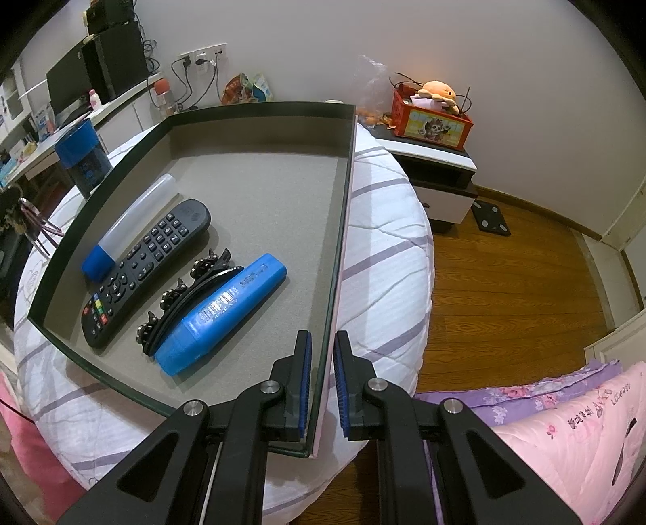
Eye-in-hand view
Query: Along the viewing direction, how far away is point (x=346, y=290)?
A. 11.5 cm B. 17.0 cm C. 7.8 cm
Result: B
Query: the depth at point (x=394, y=216)?
A. 32.5 cm B. 20.7 cm
Result: B
Query: Report the depth value at point (x=231, y=118).
A. 23.4 cm B. 47.9 cm
Result: A
Query: what is distance of point (x=175, y=273) to the camera
A. 17.3 cm B. 10.7 cm C. 6.6 cm
Result: A
Query: How far is point (x=158, y=236) from where the picture was taken?
A. 2.5 cm B. 8.9 cm C. 4.7 cm D. 16.7 cm
Result: D
Query: Determine whether point (x=372, y=132) or point (x=260, y=273) is closer to the camera.
A. point (x=260, y=273) B. point (x=372, y=132)
Result: A
Query: Estimate, in the real 3D scene, the distance from point (x=394, y=216) to point (x=158, y=236).
A. 9.5 cm B. 6.6 cm C. 13.7 cm D. 19.9 cm
Result: D
Query: Distance between point (x=175, y=273) and point (x=231, y=118) please
A. 41.7 cm B. 19.2 cm
Result: B
